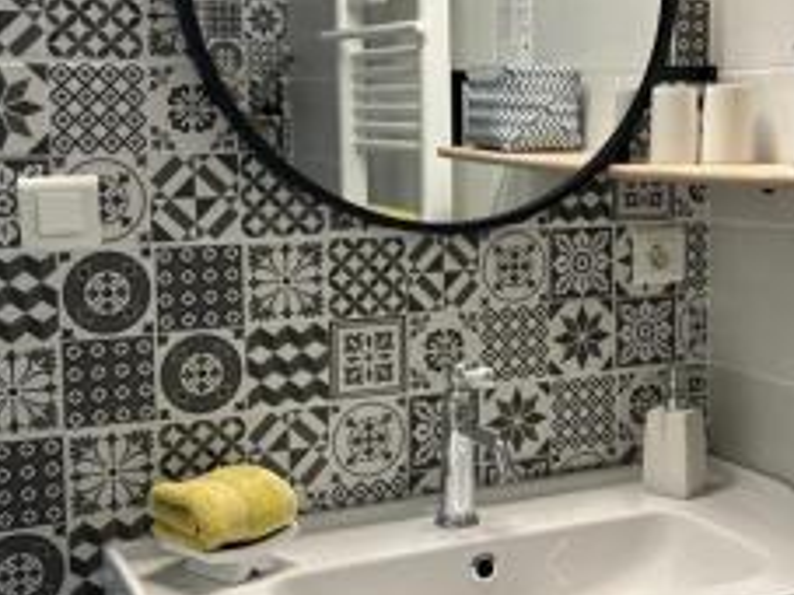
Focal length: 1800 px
Q: How wide is the soap dispenser, for grasping purposes?
A: I'd estimate 0.07 metres.
Q: How long would the soap dispenser be if I held it up to a ruler?
A: 0.16 metres end to end.
